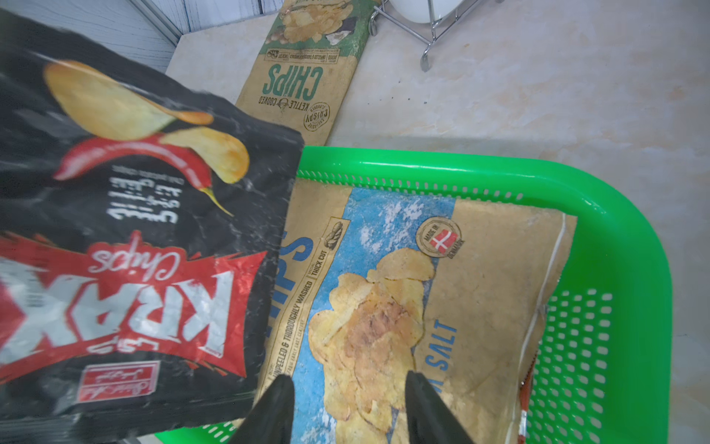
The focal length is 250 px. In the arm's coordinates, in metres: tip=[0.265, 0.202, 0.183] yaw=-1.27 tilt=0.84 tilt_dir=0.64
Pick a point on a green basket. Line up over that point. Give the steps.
Green basket: pixel (602, 369)
Going straight down, the gripper lands at: (391, 356)
Offset right in the image ≈ 0.112 m
Offset up in the image ≈ -0.002 m
Image right, in the arm's axes = (cos(yaw), sin(yaw)) = (cos(-1.27), sin(-1.27)) = (0.296, -0.955)
Image up, in the arm's axes = (-sin(yaw), cos(yaw)) = (0.955, 0.296)
Move = offset right * image right + offset up * image up = 0.112 * (0.296, -0.955) + (-0.002) * (0.955, 0.296) = (0.031, -0.108) m
Goal = tip + move = (0.265, 0.202) + (0.031, -0.108) = (0.296, 0.094) m
Length of the move = sqrt(0.031^2 + (-0.108)^2) = 0.112 m
Lined up before moving (within 0.02 m)? 0.112 >= 0.02, so no
